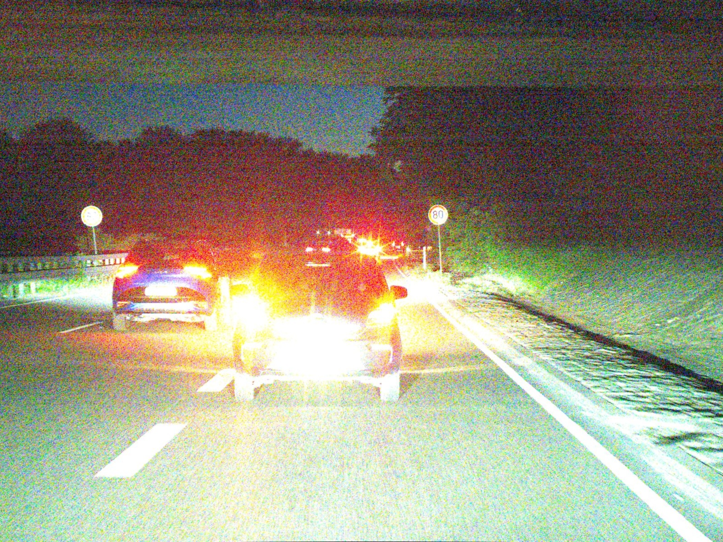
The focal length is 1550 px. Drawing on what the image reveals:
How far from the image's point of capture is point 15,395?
16031mm

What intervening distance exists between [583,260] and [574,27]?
2307cm

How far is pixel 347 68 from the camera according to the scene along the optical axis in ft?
124

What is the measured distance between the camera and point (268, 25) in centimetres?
2814

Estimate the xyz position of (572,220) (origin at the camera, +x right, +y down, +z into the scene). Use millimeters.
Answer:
(7413, -1763, 54344)

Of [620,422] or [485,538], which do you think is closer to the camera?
[485,538]

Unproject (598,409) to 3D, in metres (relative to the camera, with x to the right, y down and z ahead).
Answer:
(2.24, 1.30, 14.59)

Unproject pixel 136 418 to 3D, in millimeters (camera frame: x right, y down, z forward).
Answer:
(-2027, 1313, 13936)

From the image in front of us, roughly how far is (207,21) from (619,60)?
1168 centimetres

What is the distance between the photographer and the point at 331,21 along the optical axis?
91.7ft

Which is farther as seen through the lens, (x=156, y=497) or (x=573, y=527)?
(x=156, y=497)

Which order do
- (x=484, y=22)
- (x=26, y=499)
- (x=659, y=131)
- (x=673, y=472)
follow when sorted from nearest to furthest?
(x=26, y=499), (x=673, y=472), (x=484, y=22), (x=659, y=131)

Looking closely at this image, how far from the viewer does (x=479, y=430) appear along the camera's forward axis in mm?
13112

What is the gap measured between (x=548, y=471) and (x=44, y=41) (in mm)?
20528

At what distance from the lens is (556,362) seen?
20.0 metres

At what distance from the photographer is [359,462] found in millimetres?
11174

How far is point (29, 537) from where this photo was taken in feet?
26.9

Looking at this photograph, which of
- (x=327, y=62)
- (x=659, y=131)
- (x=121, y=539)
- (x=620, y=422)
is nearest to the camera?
(x=121, y=539)

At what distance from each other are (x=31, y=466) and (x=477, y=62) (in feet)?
87.4

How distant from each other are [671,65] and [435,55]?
693 cm

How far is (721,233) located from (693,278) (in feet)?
22.3

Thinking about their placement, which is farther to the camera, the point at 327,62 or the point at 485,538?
the point at 327,62

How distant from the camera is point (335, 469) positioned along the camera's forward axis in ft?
35.4
